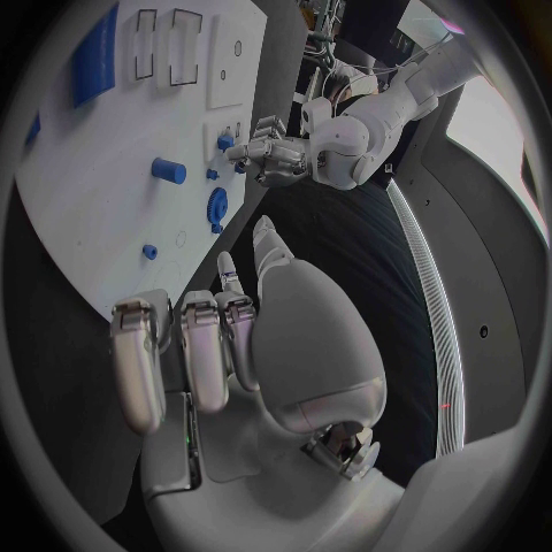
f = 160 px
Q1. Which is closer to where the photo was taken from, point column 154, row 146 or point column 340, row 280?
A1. point column 154, row 146

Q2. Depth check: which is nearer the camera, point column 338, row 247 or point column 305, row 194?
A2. point column 338, row 247

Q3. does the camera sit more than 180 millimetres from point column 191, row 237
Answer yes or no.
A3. yes

